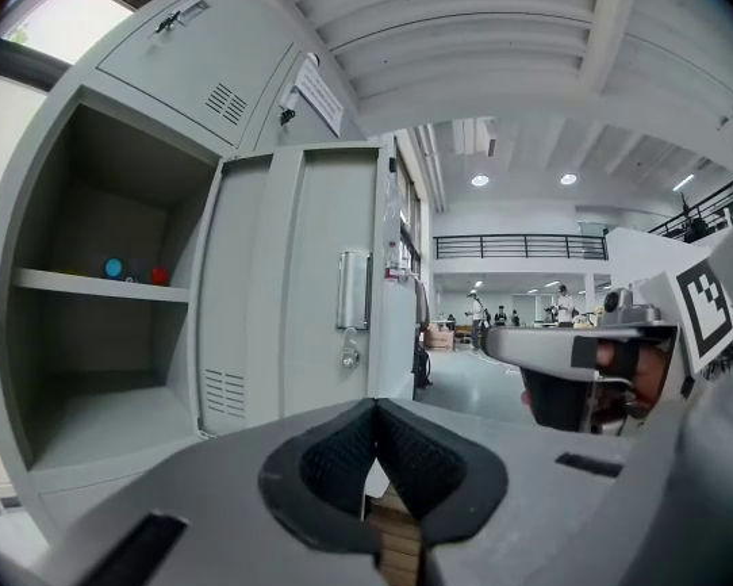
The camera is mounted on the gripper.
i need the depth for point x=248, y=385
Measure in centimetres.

22 centimeters.

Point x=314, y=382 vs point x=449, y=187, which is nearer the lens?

Point x=314, y=382.

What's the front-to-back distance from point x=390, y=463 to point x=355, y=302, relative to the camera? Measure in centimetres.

15 centimeters.

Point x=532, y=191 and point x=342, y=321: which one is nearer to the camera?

Point x=342, y=321.

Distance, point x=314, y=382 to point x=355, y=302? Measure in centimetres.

10 centimeters.

